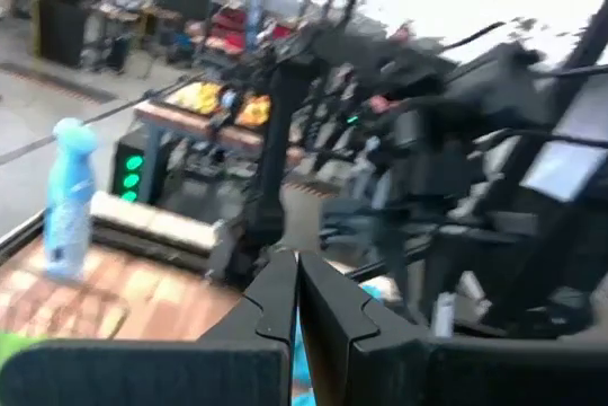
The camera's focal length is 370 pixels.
[request] Would the NumPy slice img[:, :img.shape[1] // 2] include the spray bottle @ 72,185?
[reply] yes
[request] If you faced the camera, which of your ears, left or right, would be nearer to the spray bottle @ 72,185?
[reply] right
